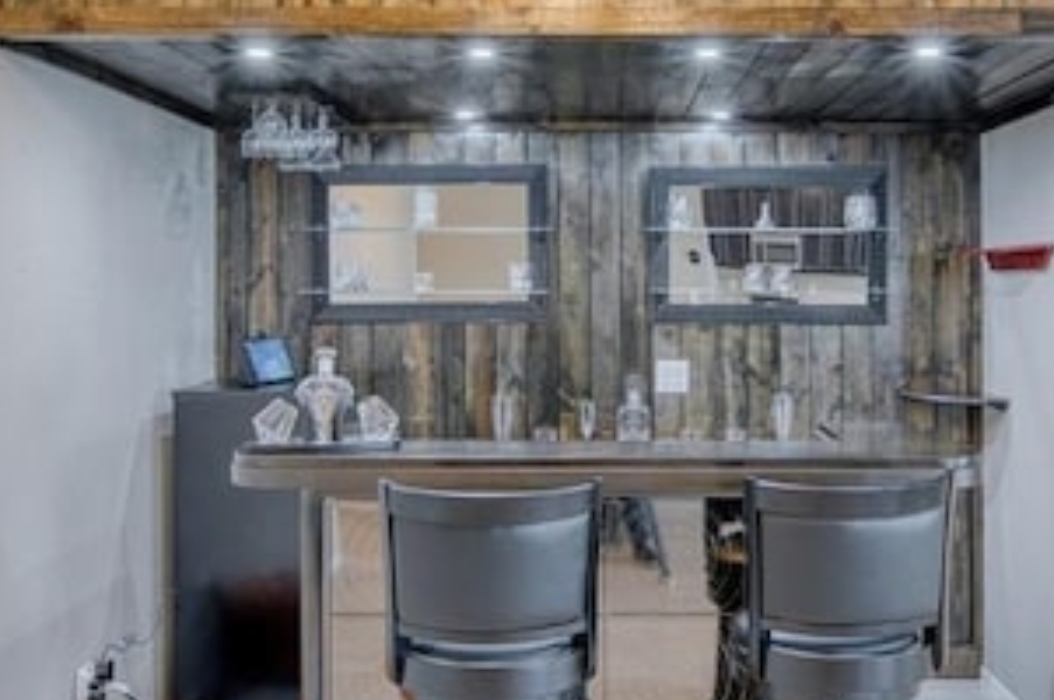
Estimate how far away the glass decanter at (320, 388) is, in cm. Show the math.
Edges: (314, 348), (338, 439)
True span ~ 26.8 cm
Span in pixels = sqrt((338 - 314)**2 + (439 - 348)**2) = 94 px
Focal length ~ 1110 px
Depth = focal length * true span / span in pixels = 1110 * 26.8 / 94 = 316.5 cm
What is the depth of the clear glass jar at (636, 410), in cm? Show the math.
Edges: (634, 371), (633, 442)
True span ~ 25.3 cm
Span in pixels = sqrt((634 - 633)**2 + (442 - 371)**2) = 71 px
Depth = focal length * true span / span in pixels = 1110 * 25.3 / 71 = 395.5 cm
